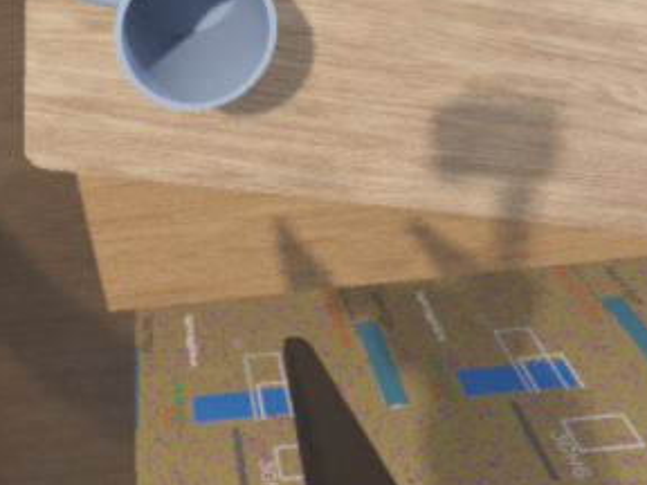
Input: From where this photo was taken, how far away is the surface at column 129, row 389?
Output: 1.656 m
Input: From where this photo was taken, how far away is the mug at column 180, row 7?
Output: 0.333 m
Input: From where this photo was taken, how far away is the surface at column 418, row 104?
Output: 0.415 m
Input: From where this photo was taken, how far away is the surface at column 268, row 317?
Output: 0.796 m
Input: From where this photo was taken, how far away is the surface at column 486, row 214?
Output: 0.488 m
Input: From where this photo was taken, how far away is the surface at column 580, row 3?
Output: 0.399 m
